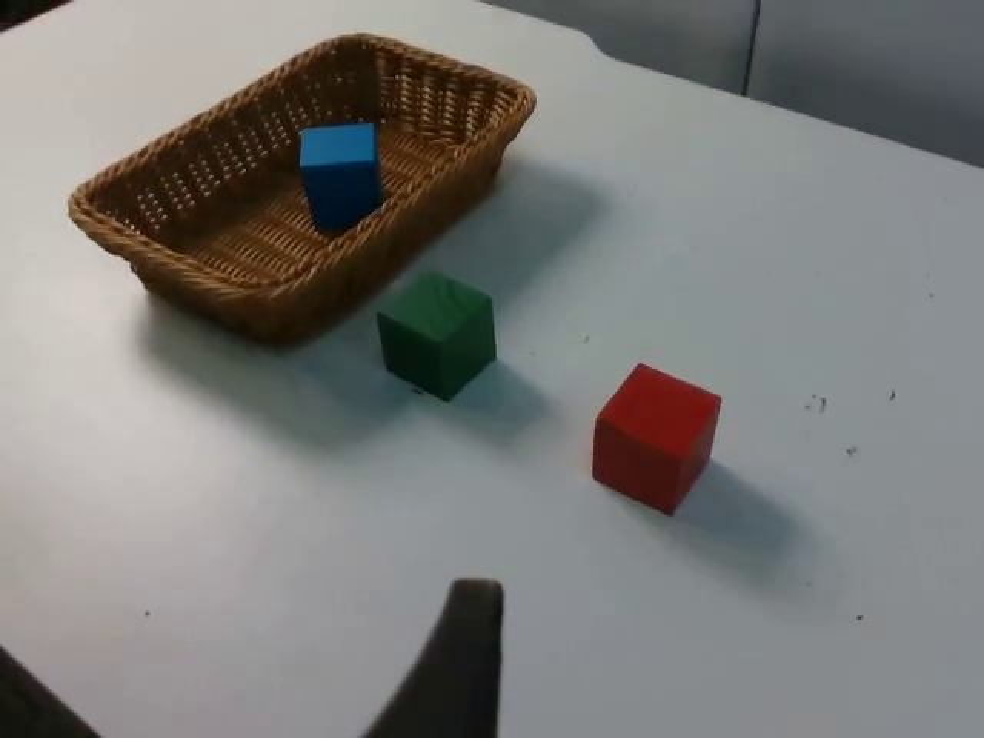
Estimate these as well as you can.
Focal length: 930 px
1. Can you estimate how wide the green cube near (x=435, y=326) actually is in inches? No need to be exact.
3 in
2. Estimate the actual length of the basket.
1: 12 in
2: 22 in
1
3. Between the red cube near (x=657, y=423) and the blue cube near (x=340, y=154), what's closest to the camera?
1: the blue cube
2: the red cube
2
